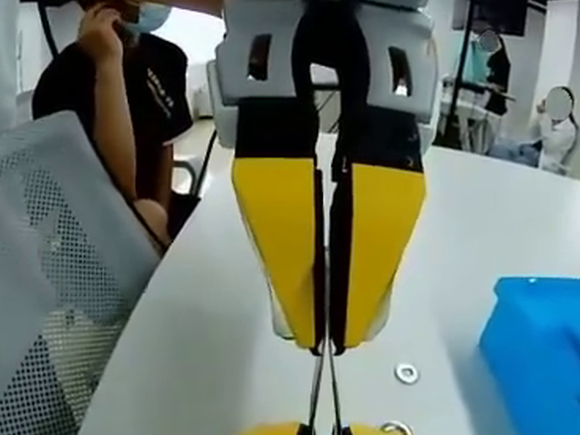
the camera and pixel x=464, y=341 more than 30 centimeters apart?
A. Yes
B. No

B

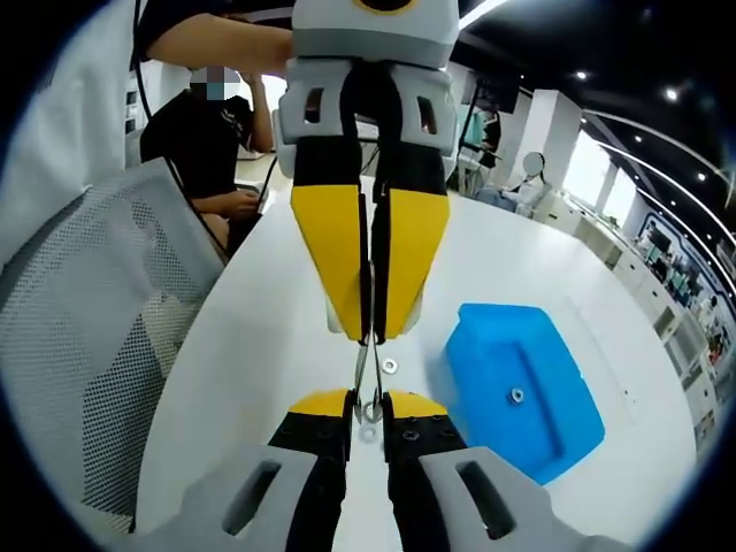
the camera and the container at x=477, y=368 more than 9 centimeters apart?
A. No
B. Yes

B

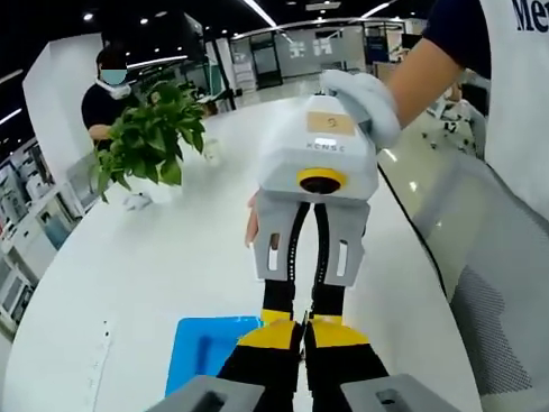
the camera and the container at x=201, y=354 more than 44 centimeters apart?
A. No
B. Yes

A

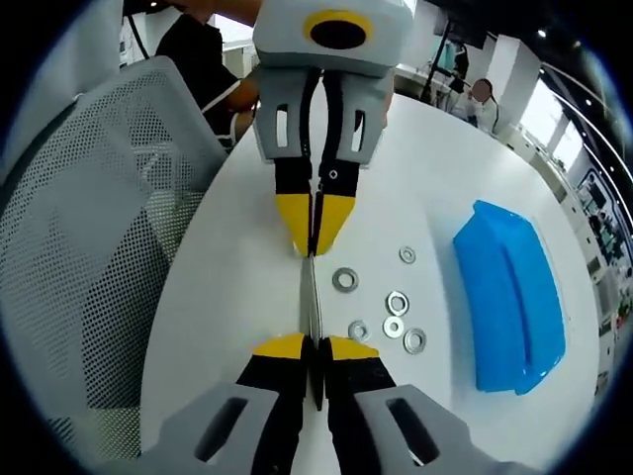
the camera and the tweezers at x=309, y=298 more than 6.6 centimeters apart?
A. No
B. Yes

B

